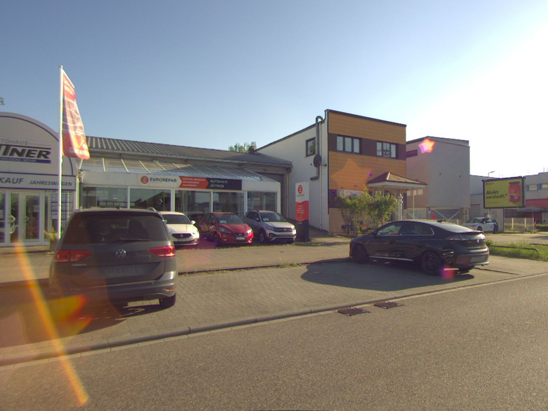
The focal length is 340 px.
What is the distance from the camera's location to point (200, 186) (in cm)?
1910

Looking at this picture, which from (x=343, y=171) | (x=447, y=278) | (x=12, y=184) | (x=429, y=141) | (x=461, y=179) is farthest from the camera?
(x=461, y=179)

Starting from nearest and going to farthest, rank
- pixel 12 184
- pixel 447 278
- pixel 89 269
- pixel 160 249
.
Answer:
pixel 89 269, pixel 160 249, pixel 447 278, pixel 12 184

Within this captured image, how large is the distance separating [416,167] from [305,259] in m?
28.3

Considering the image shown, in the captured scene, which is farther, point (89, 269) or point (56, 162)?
point (56, 162)

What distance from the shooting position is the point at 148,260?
5107 mm

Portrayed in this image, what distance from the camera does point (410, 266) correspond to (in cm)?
1017

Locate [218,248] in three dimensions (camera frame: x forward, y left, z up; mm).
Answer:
(14333, 2337, -1755)

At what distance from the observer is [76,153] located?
1291cm

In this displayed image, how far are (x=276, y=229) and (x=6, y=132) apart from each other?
11.4 m

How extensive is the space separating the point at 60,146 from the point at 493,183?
36461 mm

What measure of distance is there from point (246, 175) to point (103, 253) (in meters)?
17.8

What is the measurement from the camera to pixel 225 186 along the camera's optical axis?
19.8 meters

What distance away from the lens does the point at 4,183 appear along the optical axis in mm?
13206

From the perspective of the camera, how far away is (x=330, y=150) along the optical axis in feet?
80.1

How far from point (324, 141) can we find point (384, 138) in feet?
19.4

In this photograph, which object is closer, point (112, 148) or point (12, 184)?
point (12, 184)

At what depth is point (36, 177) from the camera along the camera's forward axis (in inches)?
537

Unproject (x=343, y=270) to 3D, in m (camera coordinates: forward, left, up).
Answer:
(9.56, -1.99, -1.79)

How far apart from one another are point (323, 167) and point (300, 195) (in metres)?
6.61

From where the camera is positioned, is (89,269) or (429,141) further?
(429,141)

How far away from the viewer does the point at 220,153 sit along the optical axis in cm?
2990

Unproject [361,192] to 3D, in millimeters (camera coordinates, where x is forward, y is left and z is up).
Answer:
(21245, -5618, 786)
